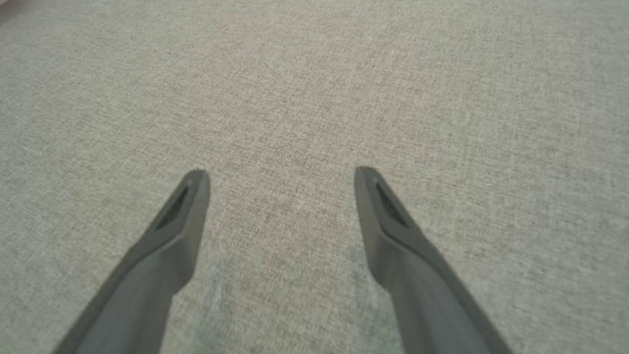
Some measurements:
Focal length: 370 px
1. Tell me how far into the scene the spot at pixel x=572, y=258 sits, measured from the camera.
12.8 cm
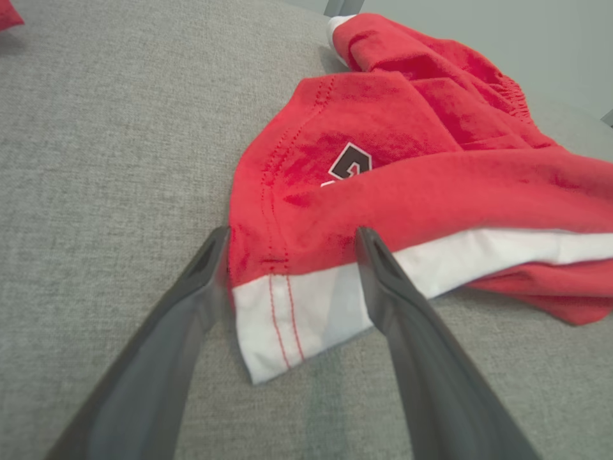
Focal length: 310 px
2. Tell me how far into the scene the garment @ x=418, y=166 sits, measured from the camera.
12.8 cm
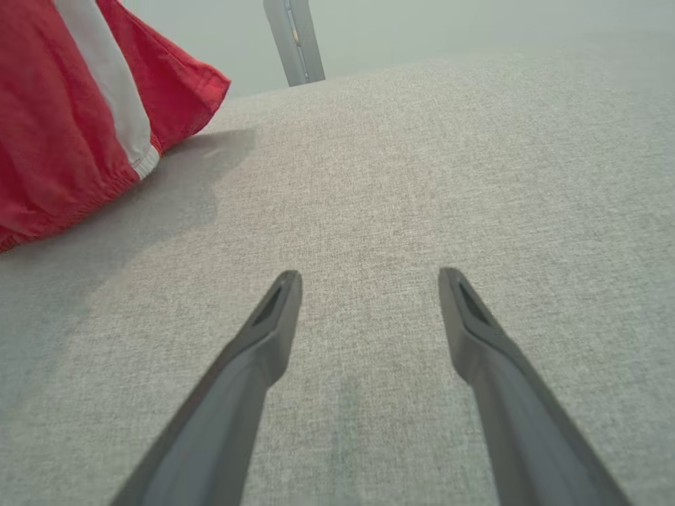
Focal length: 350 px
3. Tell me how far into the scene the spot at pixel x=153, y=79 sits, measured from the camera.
24.6 cm
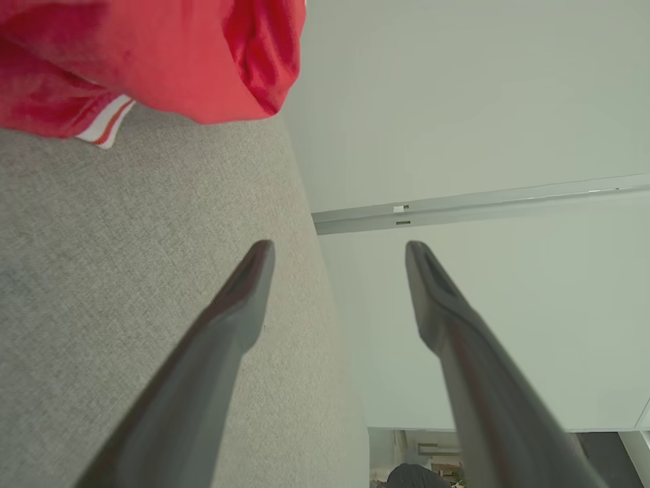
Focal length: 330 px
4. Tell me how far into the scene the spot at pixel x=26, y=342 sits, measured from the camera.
11.9 cm
